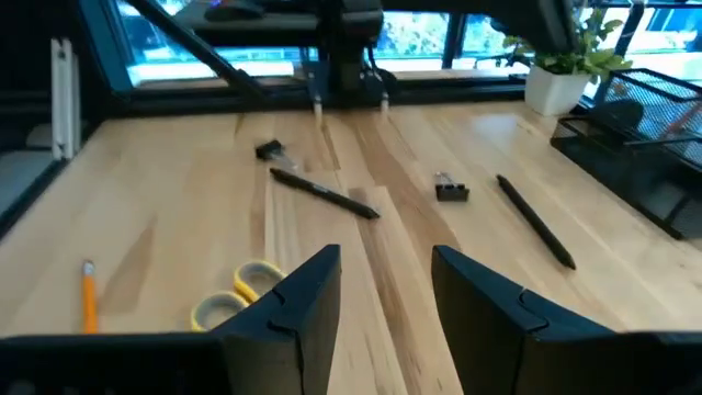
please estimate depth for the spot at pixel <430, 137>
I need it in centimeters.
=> Roughly 50.1 cm from the viewpoint.
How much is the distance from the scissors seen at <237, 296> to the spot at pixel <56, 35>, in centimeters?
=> Best guess: 42.8 cm.
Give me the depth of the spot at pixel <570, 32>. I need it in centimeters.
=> Roughly 31.0 cm from the viewpoint.
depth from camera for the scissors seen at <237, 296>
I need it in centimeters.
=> It's 26.1 cm away.
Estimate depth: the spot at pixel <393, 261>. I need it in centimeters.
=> It's about 30.9 cm away.
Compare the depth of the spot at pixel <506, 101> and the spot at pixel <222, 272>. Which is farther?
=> That would be the spot at pixel <506, 101>.
